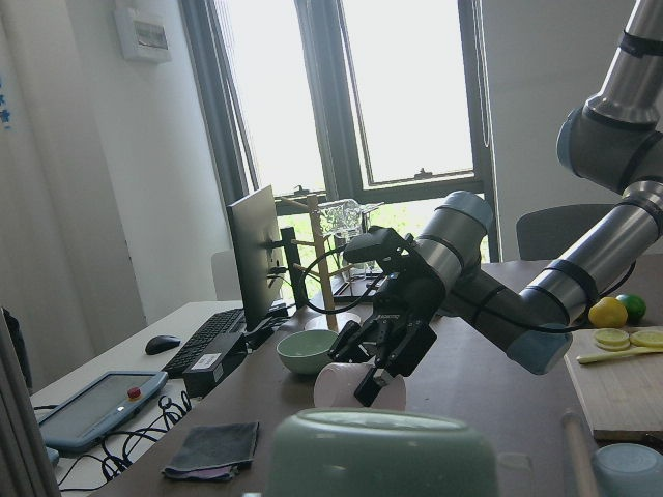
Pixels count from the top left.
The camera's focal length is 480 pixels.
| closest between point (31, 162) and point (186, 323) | point (186, 323) |
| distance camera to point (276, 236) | 5.0 ft |
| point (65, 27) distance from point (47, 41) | 0.4 ft |
